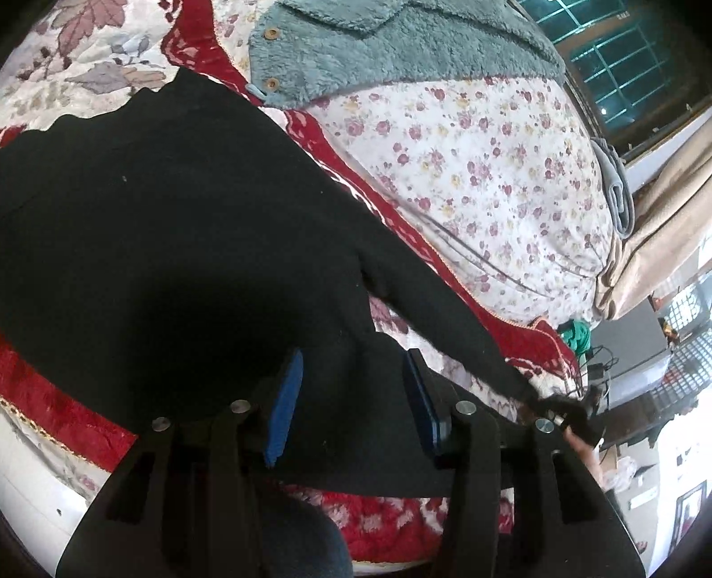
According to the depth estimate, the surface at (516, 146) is 46.2 cm from the camera.
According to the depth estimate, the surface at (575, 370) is 58.7 cm from the camera.
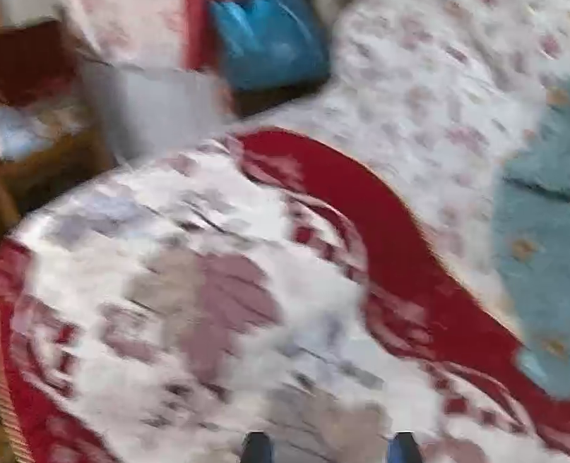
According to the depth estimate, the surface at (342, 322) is 44.3 cm from the camera.
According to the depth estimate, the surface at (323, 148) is 60.4 cm from the camera.
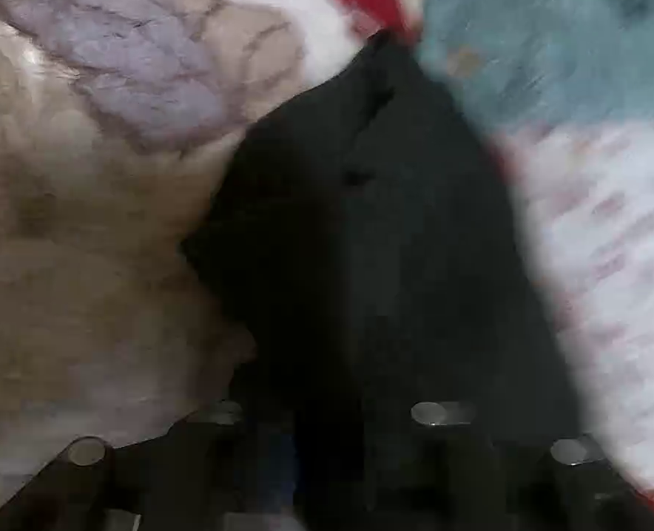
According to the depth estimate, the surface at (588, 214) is 39.3 cm from the camera.
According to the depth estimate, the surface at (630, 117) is 33.3 cm from the camera.
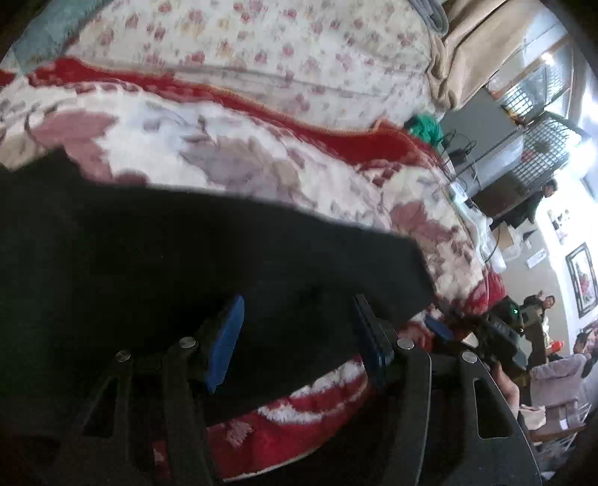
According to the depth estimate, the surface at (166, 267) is 10.8 cm from the camera.
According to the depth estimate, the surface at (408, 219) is 40.7 cm from the camera.
